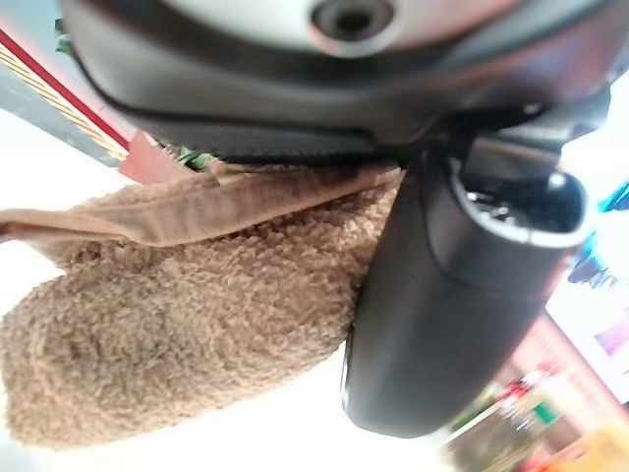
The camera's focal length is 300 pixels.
Could you estimate how far pixel [192, 241] is from the camera? 0.091 m
As seen in the photo, which lies farther from the camera: pixel [586, 192] or pixel [278, 236]? Pixel [278, 236]
What is the distance between the camera and pixel [202, 292]? 0.088 m
Is it pixel [390, 338] or pixel [101, 367] that's closer to the camera? Pixel [390, 338]
Estimate depth: pixel [393, 382]. 0.069 m
What is the Euclidean distance between pixel [393, 382] and pixel [390, 338]? 0.012 m
